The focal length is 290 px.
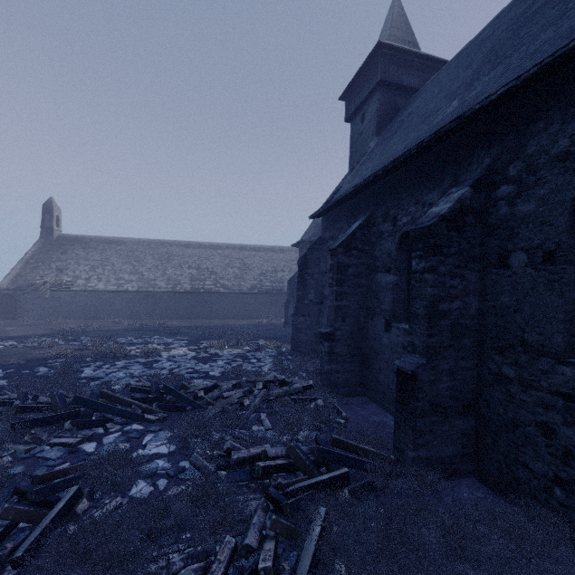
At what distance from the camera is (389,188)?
8867 millimetres

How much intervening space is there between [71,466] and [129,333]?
1755cm

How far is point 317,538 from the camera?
12.7ft

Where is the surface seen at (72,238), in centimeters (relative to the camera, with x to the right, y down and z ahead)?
(-2465, -562, 3323)

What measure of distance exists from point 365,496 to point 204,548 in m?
2.66

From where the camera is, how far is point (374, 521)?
430 centimetres

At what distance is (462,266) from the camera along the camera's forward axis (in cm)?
569

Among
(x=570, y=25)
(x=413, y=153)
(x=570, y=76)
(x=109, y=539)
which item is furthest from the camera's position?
(x=413, y=153)

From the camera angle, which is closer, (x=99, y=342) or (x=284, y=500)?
(x=284, y=500)

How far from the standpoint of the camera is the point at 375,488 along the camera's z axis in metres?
5.31

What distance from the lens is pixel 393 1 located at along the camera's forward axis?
16279 millimetres

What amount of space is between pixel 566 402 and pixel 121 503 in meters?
6.83

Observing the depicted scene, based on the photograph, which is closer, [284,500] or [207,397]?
[284,500]

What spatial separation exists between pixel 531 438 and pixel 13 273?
126 ft

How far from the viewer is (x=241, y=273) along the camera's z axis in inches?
1348

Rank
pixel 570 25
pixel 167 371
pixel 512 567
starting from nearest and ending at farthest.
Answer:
pixel 512 567, pixel 570 25, pixel 167 371

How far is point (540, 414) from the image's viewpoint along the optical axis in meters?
4.63

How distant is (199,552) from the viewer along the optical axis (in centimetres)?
390

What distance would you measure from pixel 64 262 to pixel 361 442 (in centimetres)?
3518

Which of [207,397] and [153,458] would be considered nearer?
[153,458]

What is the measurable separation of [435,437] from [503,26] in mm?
11180

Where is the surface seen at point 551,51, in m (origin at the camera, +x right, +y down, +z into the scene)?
(4.06, -3.63, 4.45)

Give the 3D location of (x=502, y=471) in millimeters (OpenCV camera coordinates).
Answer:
(3854, 3300, 5214)
